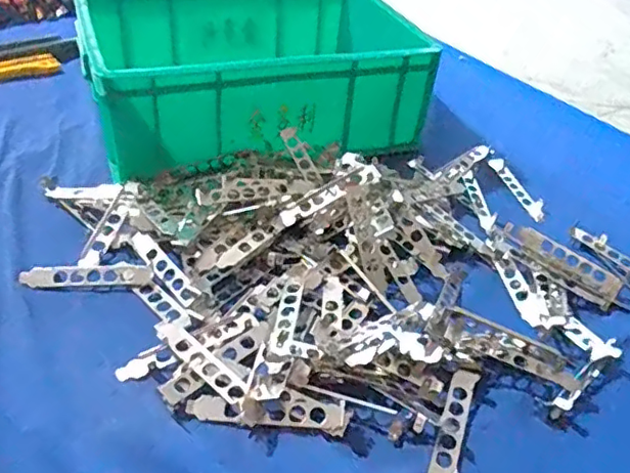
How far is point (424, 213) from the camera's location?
67.0 cm

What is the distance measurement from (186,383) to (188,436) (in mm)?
44

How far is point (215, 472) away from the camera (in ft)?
1.46

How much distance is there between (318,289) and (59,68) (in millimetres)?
624

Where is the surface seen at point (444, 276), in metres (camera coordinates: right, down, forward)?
(0.134, 0.042, 0.623)

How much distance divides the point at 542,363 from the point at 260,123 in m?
0.41

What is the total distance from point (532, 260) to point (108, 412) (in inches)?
16.75

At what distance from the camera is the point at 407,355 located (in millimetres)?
519

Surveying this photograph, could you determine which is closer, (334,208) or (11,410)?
(11,410)

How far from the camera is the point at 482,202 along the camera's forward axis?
72.3 centimetres

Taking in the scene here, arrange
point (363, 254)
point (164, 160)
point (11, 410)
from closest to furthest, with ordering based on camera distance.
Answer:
point (11, 410) → point (363, 254) → point (164, 160)

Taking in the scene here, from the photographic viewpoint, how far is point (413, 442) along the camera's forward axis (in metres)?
0.46

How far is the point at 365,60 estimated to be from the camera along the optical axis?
706 mm

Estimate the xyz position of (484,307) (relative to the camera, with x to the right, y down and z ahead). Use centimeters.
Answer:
(16.8, 7.0, 59.6)

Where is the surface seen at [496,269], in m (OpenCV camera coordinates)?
(0.193, 0.035, 0.634)

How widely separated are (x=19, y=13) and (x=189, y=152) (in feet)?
2.03

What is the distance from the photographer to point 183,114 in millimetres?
676

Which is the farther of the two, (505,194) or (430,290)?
(505,194)

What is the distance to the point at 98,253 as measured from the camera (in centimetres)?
61.2

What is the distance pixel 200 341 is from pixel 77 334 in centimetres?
11.3

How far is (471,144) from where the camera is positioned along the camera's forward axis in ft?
2.73

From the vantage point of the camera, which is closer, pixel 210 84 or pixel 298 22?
pixel 210 84

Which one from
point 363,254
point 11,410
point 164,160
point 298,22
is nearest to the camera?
point 11,410
